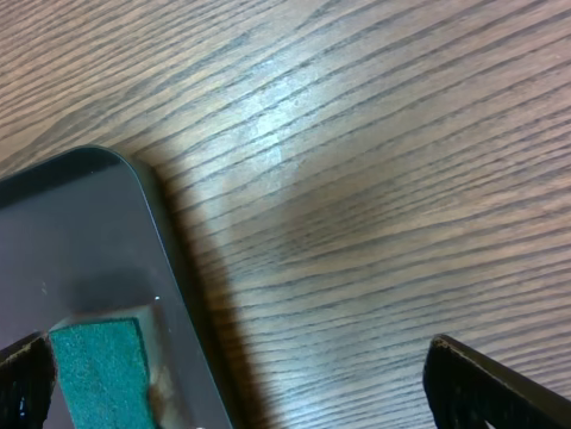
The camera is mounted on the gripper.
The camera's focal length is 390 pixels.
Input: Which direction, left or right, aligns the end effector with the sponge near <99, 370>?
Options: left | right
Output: left
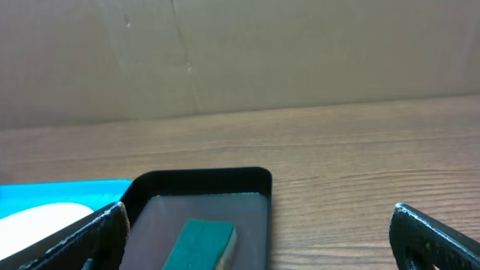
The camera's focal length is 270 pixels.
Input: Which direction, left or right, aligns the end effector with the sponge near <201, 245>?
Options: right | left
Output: left
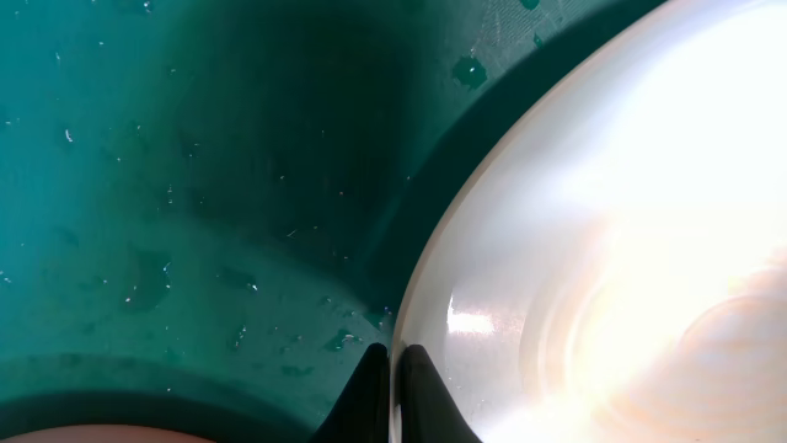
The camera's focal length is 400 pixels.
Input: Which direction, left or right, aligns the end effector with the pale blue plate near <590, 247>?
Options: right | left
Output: right
